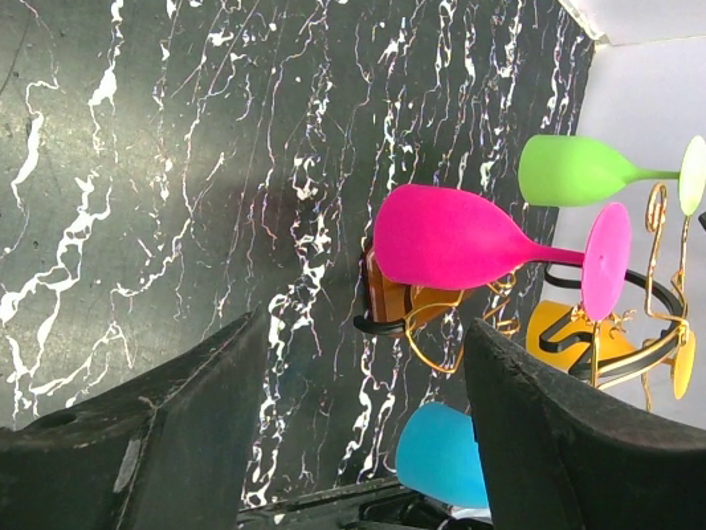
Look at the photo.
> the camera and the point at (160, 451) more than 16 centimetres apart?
no
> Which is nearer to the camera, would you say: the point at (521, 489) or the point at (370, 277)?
the point at (521, 489)
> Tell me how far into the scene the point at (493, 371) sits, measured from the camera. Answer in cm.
10.9 centimetres
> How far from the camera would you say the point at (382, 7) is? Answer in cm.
52.5 centimetres
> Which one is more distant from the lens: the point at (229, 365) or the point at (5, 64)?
the point at (5, 64)
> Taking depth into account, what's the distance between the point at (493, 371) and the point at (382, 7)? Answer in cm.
50.5 centimetres
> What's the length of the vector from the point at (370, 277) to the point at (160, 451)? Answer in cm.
49.2 centimetres
